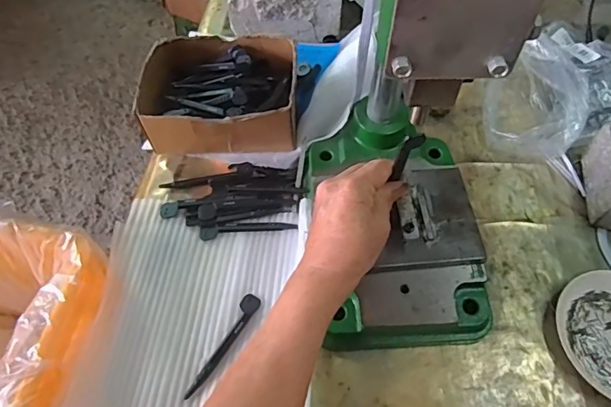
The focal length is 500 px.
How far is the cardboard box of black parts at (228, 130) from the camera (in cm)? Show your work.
Endpoints: (134, 101), (294, 100)
Real span ≈ 18.2 cm
Span in the image = √((294 - 134)² + (101 - 100)²) = 160 px
Distance = focal length × real span / span in the image = 500 × 18.2 / 160 = 56.9 cm
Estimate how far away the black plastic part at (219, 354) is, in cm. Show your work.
Endpoints: (257, 296), (183, 399)
Real span ≈ 11.0 cm
Span in the image = √((257 - 183)² + (399 - 296)²) = 127 px
Distance = focal length × real span / span in the image = 500 × 11.0 / 127 = 43.3 cm
